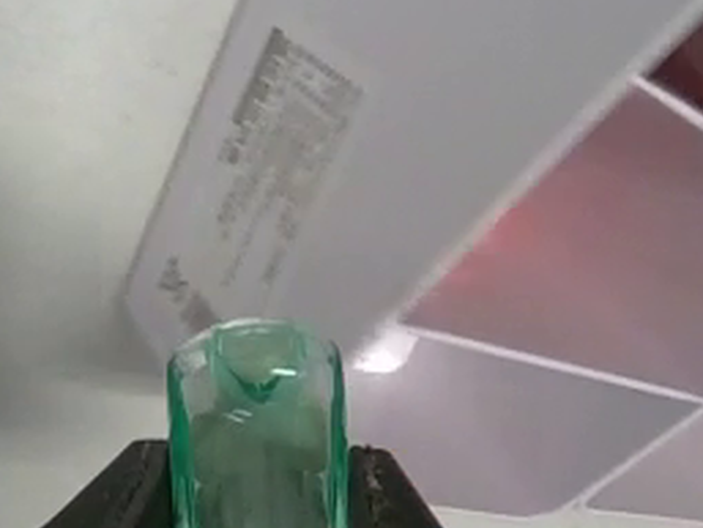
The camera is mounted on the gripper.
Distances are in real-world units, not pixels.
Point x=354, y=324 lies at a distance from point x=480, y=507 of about 0.09 m.
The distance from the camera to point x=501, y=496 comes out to 0.26 m.
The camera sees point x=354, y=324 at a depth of 0.18 m.
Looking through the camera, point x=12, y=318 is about 0.24 m away.
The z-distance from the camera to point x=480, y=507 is 0.25 m.
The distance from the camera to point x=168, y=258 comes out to 0.24 m.
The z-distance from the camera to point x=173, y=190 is 0.24 m.
